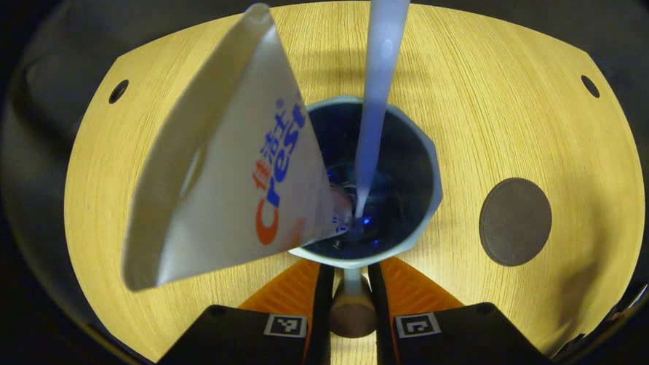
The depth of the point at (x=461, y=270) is 20.2 centimetres.
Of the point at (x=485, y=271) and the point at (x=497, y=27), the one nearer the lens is the point at (x=485, y=271).
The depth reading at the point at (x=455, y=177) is 22.5 centimetres.
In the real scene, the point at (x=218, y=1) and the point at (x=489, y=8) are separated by 51.0 centimetres, point to point.
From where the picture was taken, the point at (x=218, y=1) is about 25.4 centimetres away.
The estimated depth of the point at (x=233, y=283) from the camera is 22.6 centimetres.
